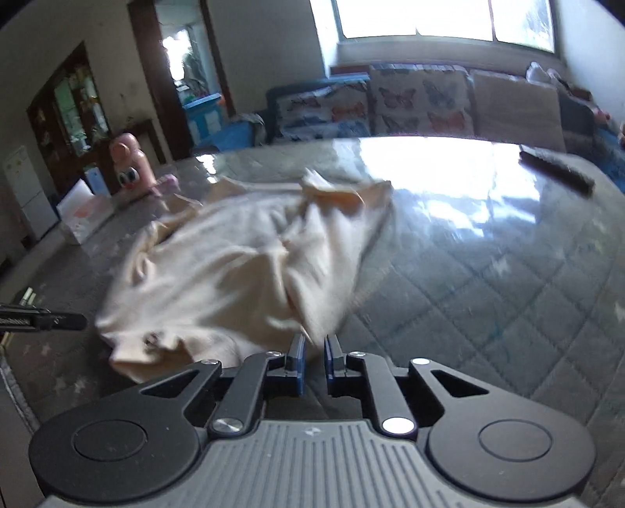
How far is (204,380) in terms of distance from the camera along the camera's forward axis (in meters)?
0.07

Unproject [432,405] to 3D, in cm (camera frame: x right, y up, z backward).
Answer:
(3.1, -3.4, -6.4)

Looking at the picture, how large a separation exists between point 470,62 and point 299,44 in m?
1.40

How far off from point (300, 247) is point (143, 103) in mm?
2938

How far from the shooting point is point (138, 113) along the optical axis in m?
2.18

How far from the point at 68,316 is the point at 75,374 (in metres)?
0.06

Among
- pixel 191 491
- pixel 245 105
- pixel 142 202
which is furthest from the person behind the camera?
pixel 245 105

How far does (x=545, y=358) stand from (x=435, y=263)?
132 millimetres

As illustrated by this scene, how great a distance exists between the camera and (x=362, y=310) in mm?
226

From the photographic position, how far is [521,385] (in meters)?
0.15

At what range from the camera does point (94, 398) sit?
0.19 m

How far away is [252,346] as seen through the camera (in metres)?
0.19

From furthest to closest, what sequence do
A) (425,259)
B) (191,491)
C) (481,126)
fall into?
1. (481,126)
2. (425,259)
3. (191,491)

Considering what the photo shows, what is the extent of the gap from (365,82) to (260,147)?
129.0cm

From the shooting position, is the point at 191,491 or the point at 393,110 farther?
the point at 393,110

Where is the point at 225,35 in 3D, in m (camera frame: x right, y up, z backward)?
(-0.661, 1.776, -1.569)

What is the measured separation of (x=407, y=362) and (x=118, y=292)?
28.2 cm

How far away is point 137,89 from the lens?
6.558ft

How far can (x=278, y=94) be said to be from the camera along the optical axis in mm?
1723

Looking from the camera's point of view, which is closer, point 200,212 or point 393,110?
point 200,212

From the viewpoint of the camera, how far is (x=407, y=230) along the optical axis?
0.29 meters

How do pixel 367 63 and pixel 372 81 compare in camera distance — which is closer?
pixel 372 81

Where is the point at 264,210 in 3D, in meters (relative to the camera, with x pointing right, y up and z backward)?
(-0.066, 0.082, -0.384)
